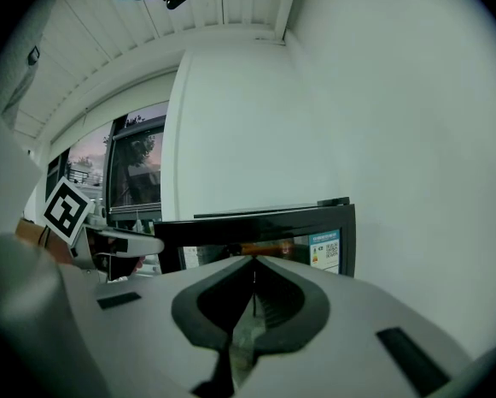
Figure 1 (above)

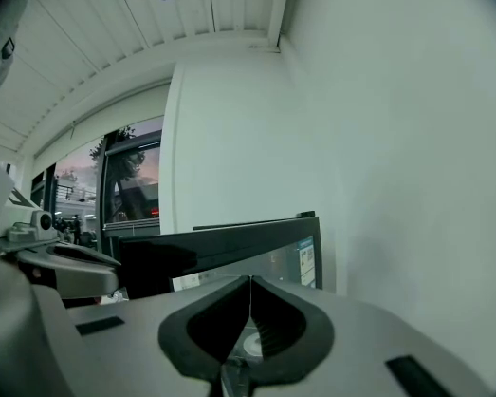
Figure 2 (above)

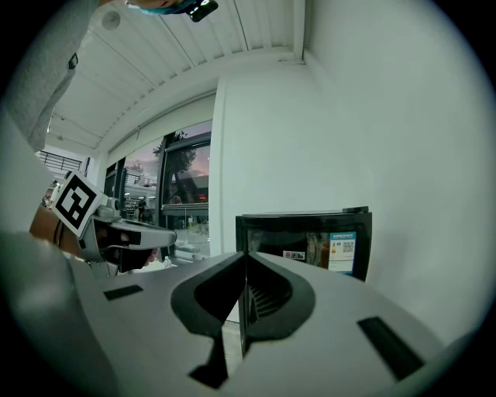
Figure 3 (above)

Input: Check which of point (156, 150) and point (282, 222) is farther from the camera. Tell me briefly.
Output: The more distant is point (156, 150).
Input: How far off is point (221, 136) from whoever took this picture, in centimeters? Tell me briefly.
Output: Roughly 86.8 cm from the viewpoint.
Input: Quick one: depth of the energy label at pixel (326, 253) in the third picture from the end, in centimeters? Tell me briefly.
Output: 21.7 cm.
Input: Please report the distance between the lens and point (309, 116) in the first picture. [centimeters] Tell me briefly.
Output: That's 70.4 cm.
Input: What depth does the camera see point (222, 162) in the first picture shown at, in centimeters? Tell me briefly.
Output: It's 70.1 cm away.
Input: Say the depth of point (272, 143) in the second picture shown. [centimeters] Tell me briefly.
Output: It's roughly 86.8 cm from the lens.
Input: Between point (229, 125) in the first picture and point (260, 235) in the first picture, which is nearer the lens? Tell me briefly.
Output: Should be point (260, 235) in the first picture.
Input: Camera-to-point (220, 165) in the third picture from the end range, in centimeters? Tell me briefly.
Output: The depth is 70.0 cm.
